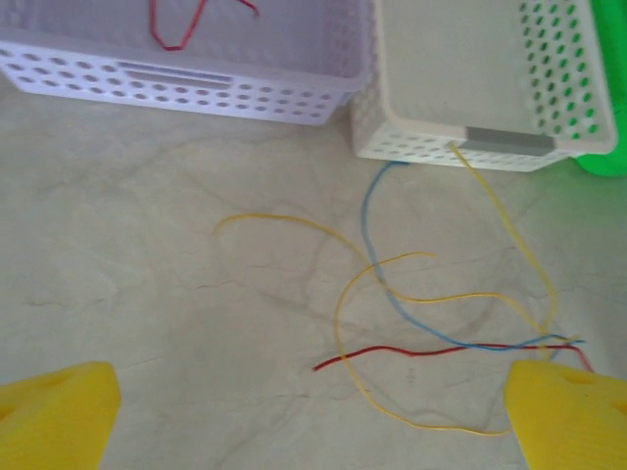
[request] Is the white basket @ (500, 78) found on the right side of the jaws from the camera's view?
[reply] yep
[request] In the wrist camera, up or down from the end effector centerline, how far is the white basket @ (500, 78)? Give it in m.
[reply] up by 0.045 metres
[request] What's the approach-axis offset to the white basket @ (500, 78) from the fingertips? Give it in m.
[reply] 0.363 metres
